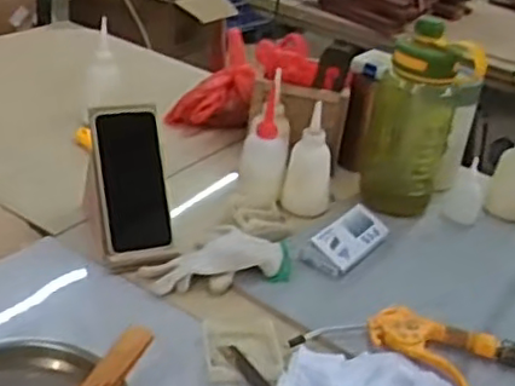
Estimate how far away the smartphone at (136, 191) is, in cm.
86.2
